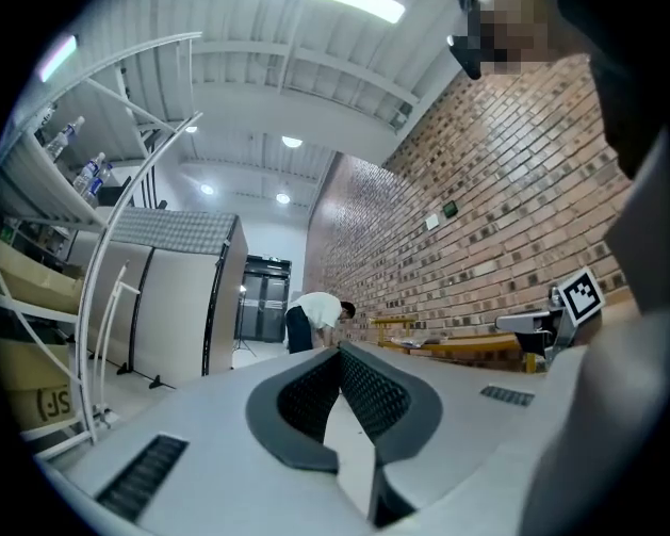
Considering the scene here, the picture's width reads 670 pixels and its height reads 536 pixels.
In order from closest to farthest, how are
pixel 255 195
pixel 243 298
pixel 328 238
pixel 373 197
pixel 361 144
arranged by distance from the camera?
pixel 361 144
pixel 373 197
pixel 328 238
pixel 243 298
pixel 255 195

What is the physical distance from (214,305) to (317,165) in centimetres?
529.9

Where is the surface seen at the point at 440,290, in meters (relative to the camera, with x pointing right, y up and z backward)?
(0.646, -0.139, -0.877)

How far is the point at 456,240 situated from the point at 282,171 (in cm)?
593.9

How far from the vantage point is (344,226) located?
2594 millimetres

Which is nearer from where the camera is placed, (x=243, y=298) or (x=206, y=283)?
(x=206, y=283)

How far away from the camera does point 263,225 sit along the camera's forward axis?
19.861 feet

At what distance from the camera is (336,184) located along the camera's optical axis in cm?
348.8

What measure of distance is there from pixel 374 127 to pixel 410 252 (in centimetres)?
134.6

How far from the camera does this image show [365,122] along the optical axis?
1.30 metres

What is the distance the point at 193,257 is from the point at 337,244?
2.13 metres

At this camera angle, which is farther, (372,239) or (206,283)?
(372,239)

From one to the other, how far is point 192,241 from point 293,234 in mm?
5208

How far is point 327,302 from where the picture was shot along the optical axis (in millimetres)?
1563

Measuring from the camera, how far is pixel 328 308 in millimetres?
1537

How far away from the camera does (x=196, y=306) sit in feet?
3.77

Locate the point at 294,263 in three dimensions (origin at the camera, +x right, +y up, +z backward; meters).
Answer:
(-1.561, 0.164, -6.090)

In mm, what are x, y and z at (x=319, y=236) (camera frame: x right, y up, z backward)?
(-443, 886, -4376)

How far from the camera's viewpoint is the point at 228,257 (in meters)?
1.44

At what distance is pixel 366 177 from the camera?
2022 mm

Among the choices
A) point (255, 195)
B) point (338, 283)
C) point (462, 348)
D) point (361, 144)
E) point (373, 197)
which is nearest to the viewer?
point (462, 348)

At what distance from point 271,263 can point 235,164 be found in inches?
150.96

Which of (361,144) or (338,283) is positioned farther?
(338,283)
